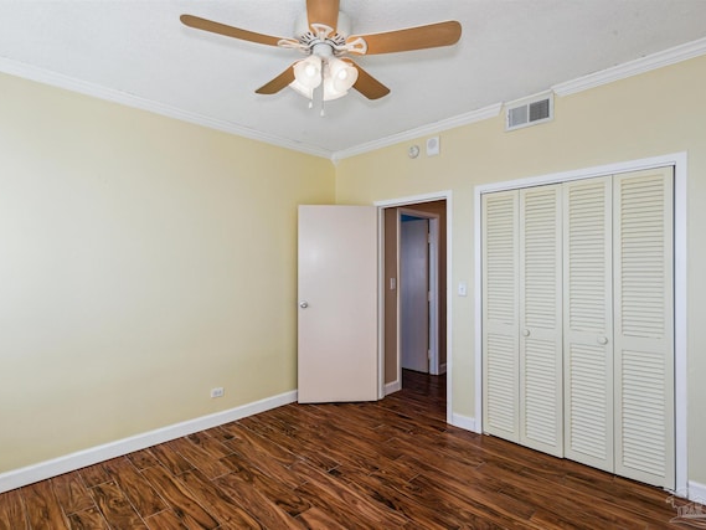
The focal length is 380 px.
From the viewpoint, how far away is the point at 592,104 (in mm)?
2570

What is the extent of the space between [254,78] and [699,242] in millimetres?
2846

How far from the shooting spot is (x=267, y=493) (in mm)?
2261

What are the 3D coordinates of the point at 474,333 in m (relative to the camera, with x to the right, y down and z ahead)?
(0.99, 0.56, 3.12)

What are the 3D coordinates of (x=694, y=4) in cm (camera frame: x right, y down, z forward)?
(162, -124, 186)

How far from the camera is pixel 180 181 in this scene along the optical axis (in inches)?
117

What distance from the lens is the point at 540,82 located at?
8.61 feet

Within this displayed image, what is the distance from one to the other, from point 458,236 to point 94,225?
2761 mm

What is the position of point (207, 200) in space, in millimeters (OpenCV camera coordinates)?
(-1230, -546, 3147)

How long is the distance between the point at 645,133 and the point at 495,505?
238 centimetres

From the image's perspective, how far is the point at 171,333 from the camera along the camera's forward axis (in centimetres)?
293

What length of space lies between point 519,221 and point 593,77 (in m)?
1.02

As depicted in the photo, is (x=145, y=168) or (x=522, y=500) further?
(x=145, y=168)

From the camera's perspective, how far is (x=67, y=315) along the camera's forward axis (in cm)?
244

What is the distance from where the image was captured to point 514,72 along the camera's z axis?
248cm

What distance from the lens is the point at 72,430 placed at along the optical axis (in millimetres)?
2446

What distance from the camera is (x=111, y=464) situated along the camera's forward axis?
253 centimetres

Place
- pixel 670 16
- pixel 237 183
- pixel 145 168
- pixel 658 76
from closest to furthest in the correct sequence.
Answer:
1. pixel 670 16
2. pixel 658 76
3. pixel 145 168
4. pixel 237 183

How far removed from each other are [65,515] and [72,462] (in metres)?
0.50

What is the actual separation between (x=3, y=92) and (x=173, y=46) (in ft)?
3.68

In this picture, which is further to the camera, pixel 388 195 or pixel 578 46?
pixel 388 195

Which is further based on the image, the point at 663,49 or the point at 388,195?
the point at 388,195

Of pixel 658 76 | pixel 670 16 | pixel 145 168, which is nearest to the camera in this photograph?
pixel 670 16
